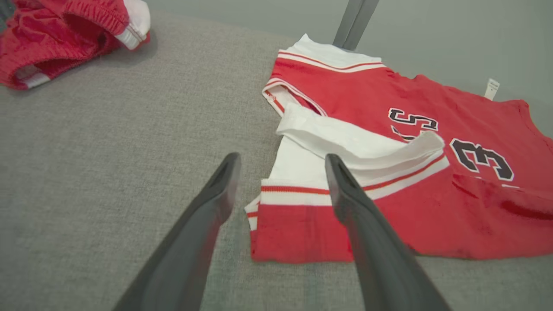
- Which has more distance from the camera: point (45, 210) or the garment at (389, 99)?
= garment at (389, 99)
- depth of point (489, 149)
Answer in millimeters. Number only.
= 242
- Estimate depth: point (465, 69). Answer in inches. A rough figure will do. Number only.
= 26
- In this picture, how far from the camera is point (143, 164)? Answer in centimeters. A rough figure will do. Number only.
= 16
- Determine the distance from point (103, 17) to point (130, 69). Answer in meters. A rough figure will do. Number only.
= 0.05
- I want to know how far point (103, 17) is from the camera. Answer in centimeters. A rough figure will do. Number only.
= 18
